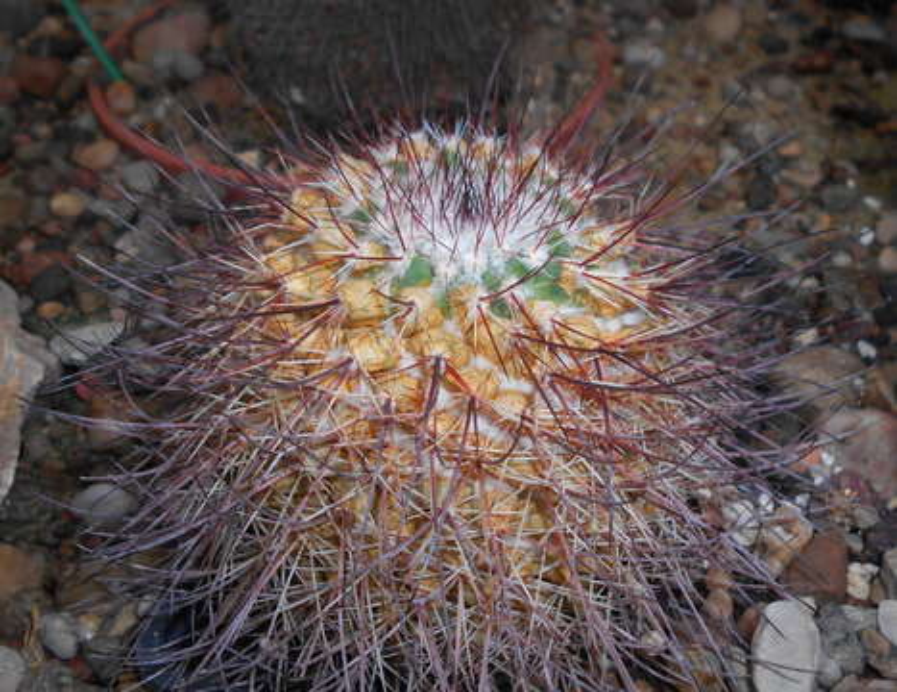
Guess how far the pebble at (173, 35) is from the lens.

39.0 cm

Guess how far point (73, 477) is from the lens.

30.5 cm

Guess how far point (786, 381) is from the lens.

31.5 cm

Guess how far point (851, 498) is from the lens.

30.3 cm

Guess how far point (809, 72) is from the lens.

39.2 cm

